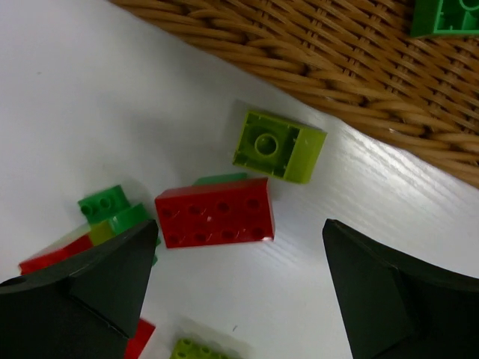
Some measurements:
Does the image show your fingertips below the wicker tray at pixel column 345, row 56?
yes
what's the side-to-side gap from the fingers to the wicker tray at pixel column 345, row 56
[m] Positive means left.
-0.058
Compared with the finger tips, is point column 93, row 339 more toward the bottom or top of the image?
bottom
